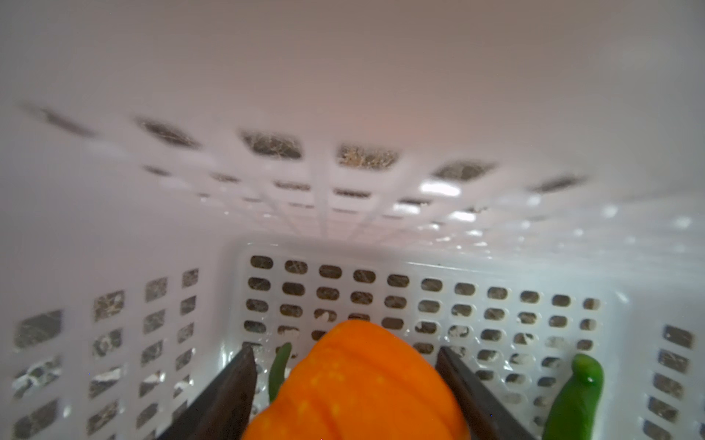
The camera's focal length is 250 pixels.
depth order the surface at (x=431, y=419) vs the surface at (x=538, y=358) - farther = the surface at (x=538, y=358)
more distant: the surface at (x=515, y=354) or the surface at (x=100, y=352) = the surface at (x=515, y=354)
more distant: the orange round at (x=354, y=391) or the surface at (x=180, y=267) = the surface at (x=180, y=267)
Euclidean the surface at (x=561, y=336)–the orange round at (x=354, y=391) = 115 millimetres
